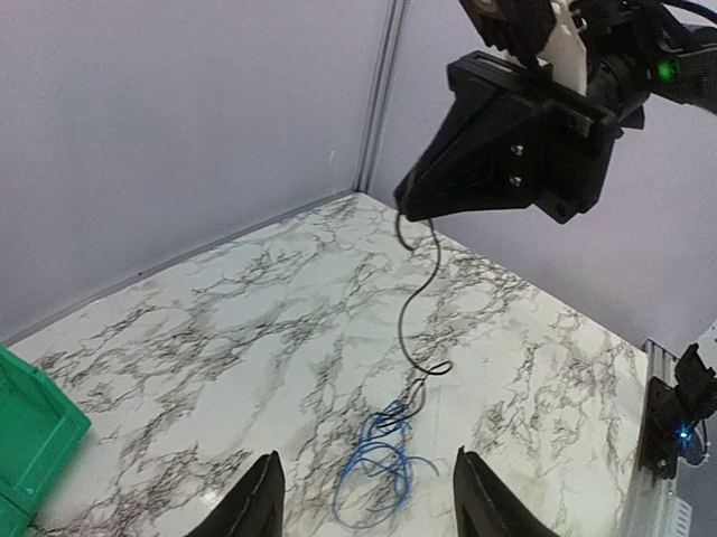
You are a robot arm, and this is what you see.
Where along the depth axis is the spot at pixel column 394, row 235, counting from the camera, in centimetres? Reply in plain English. The depth of the spot at pixel column 394, row 235 is 71.8 cm.
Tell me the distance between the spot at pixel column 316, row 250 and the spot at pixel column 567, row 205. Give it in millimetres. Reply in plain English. The distance from the spot at pixel column 316, row 250 to the spot at pixel column 567, row 205 is 495 mm.
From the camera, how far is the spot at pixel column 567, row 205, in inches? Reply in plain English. The distance between the lens and the spot at pixel column 567, row 205 is 7.1 in.
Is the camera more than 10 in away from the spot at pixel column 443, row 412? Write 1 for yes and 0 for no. 1
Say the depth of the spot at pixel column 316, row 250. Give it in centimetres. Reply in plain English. In camera coordinates, the spot at pixel column 316, row 250 has a depth of 63.6 cm.
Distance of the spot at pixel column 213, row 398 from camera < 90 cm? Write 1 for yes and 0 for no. 1
